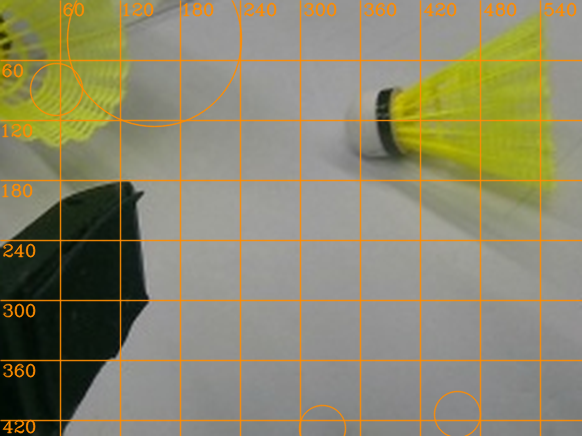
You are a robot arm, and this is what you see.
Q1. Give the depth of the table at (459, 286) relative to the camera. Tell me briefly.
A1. 0.174 meters.

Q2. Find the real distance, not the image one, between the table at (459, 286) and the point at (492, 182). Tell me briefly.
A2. About 0.055 meters.

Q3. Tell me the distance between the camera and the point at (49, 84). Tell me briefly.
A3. About 0.215 meters.

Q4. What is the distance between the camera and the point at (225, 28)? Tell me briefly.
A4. Close to 0.325 meters.

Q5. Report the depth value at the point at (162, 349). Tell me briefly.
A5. I'd say 0.167 meters.

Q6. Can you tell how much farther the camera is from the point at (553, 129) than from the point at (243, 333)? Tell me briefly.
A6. About 0.062 meters.

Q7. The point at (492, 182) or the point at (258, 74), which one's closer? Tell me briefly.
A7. It's the point at (492, 182).

